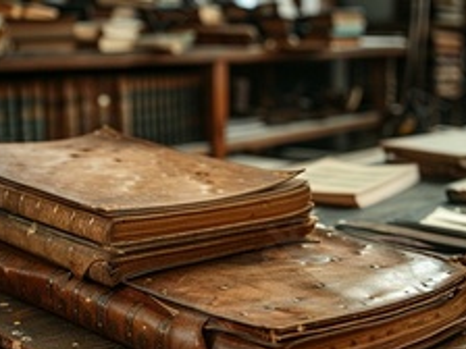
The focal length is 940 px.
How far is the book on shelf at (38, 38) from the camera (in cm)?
294.7
